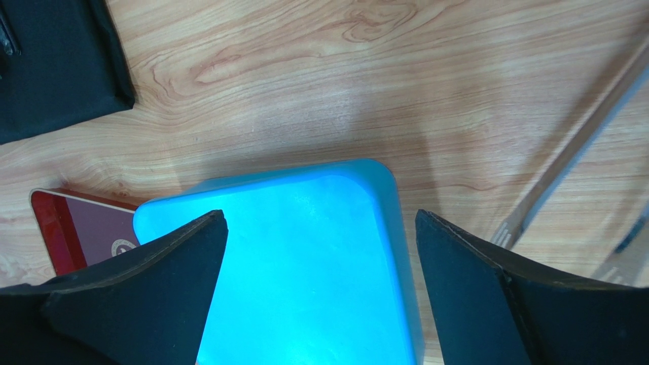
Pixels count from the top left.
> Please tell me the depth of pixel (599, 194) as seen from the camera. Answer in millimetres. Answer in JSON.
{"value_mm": 186}
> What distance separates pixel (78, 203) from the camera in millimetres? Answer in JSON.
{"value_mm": 374}
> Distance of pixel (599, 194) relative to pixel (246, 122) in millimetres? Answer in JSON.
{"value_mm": 235}
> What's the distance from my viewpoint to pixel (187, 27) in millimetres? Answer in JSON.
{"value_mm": 245}
